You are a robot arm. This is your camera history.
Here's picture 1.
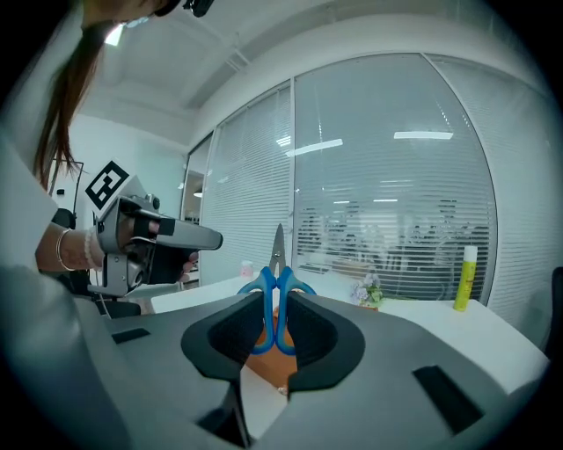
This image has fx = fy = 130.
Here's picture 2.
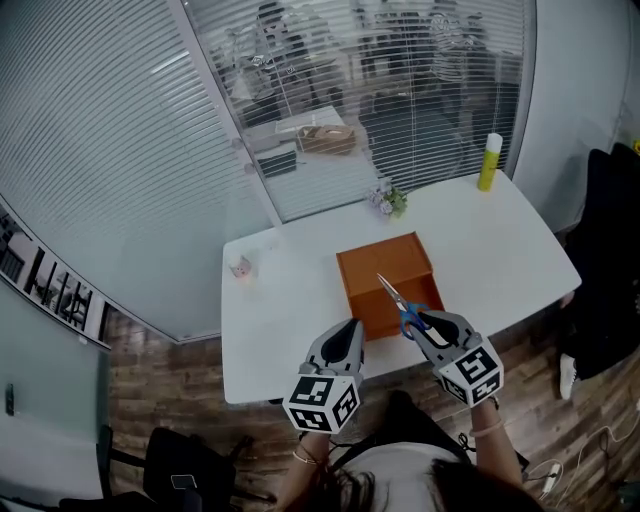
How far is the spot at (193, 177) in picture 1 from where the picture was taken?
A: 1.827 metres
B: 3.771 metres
A
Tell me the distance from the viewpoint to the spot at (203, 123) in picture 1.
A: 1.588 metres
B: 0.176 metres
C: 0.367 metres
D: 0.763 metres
A
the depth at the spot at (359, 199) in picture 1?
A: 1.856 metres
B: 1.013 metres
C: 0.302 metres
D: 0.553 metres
D
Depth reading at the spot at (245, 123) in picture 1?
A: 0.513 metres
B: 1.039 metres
B
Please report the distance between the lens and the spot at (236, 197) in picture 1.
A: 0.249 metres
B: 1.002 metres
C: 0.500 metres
B
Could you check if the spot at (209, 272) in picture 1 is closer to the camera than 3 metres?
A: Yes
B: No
A
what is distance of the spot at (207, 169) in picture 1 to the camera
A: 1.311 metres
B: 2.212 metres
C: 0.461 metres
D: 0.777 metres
A
